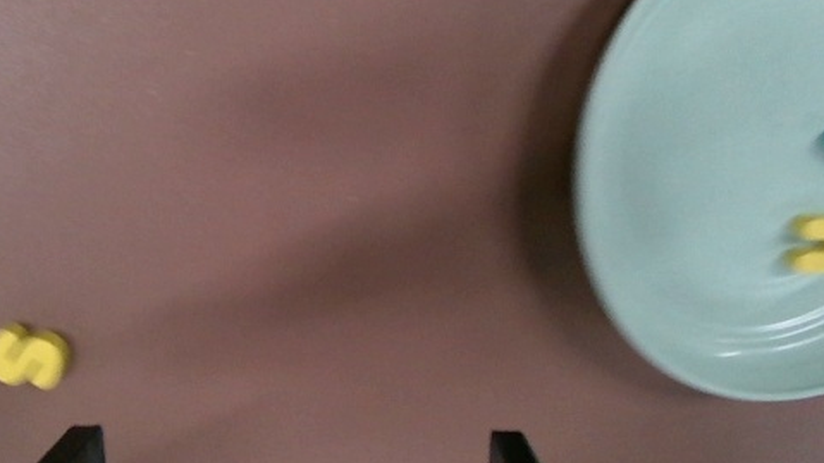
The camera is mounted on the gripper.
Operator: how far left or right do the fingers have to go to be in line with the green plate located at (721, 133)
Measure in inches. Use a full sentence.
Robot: The left-right offset of the green plate located at (721, 133) with respect to the end effector is 6.2 inches to the right.
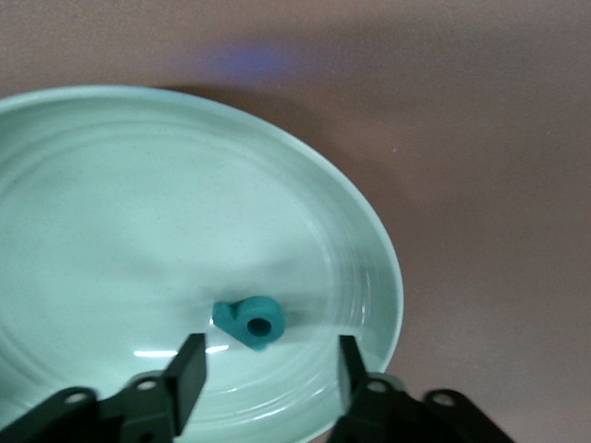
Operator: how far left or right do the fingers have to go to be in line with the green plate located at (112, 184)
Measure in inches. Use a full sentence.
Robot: The left-right offset of the green plate located at (112, 184) with respect to the end effector is 2.3 inches to the left.
